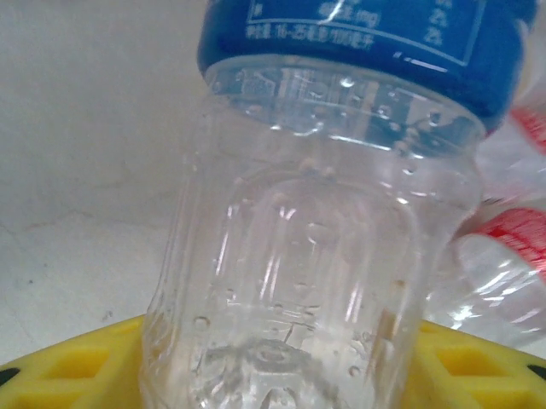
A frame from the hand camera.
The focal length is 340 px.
Relative to the camera, is the spot at pixel (47, 262) farther off than the spot at pixel (501, 352)? Answer: yes
dist the spot at pixel (53, 198) to the spot at pixel (501, 352) (millimetres)? Roughly is fine. Answer: 205 mm
Answer this for the image: the spot at pixel (542, 112) closer to the camera than the spot at pixel (508, 367)? Answer: no
Estimate the camera's range to the spot at pixel (502, 302). Use millimetres. Roughly is fine. Answer: 164 mm
How far away from the viewer does the spot at pixel (540, 236) sit (millimetres)? Roughly is fine. Answer: 166 mm
Checking: how far is the spot at pixel (53, 198) from my camera right now (millimetres)? Roughly is fine. Answer: 183 mm
